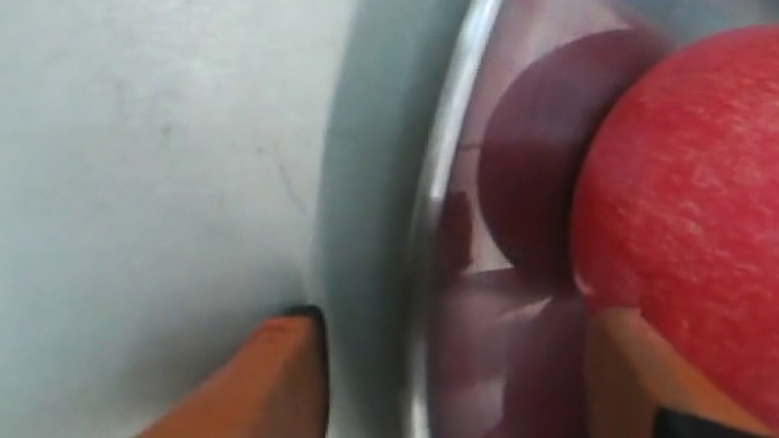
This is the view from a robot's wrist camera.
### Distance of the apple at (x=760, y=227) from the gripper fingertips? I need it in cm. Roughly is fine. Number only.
5

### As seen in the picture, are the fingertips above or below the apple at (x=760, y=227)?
below

